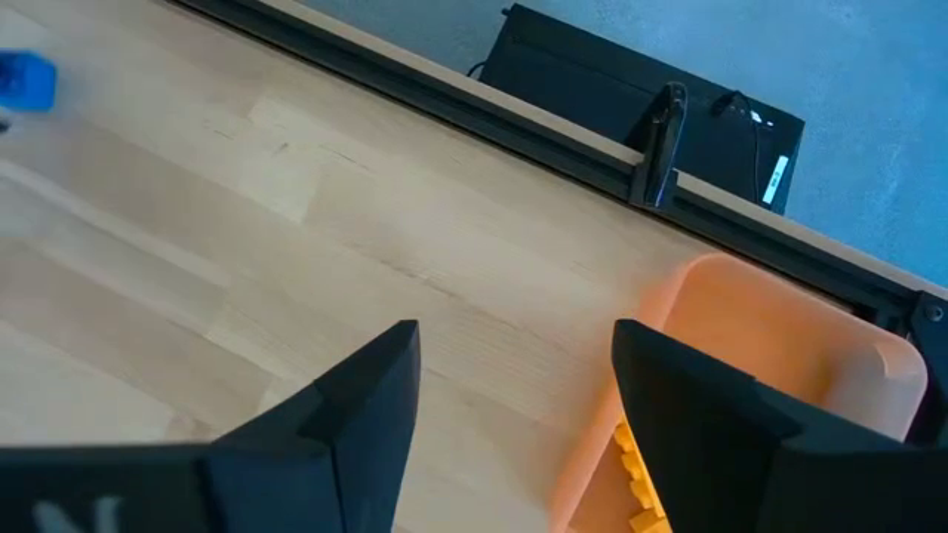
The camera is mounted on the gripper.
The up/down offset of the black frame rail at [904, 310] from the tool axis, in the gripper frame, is 7.1 centimeters down.
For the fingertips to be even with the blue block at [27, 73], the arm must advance 24.4 centimeters.
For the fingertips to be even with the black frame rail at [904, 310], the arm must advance 16.4 centimeters.
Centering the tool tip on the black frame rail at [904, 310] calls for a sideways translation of 25.2 centimeters right.
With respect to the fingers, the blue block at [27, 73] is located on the left.
